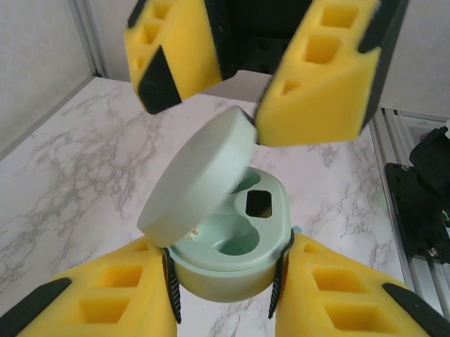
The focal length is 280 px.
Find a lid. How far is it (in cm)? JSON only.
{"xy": [209, 165], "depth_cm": 7.2}
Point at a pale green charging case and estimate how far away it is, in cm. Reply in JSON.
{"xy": [222, 263], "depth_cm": 7.0}
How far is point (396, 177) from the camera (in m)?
0.506
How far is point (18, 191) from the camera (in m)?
0.466
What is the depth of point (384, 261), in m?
0.405
